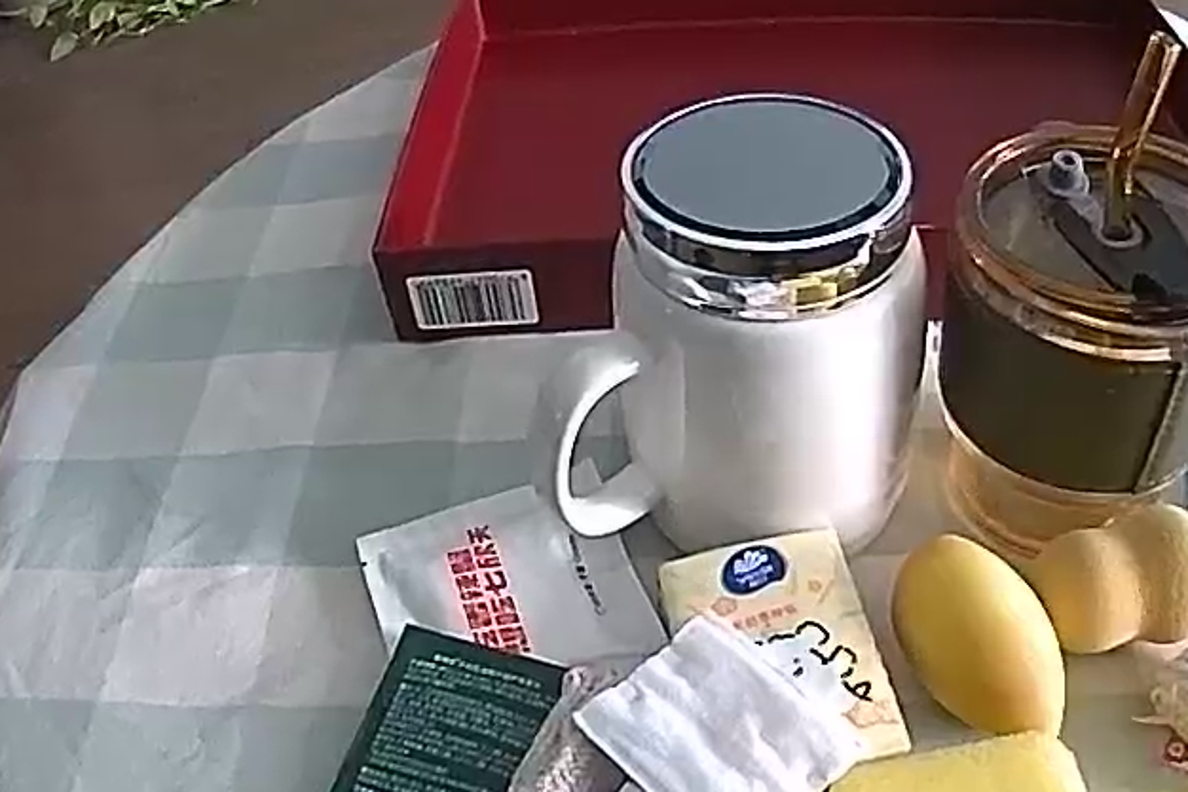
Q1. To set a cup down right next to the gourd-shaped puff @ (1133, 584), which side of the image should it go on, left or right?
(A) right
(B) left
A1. A

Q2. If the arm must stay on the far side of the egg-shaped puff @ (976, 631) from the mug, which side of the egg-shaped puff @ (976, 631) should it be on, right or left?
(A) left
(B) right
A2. B

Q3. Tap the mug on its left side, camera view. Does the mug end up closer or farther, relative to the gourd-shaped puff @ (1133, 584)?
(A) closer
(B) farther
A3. A

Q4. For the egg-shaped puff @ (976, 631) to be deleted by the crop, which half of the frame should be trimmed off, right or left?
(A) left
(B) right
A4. B

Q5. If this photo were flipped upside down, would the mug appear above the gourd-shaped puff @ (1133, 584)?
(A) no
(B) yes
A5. A

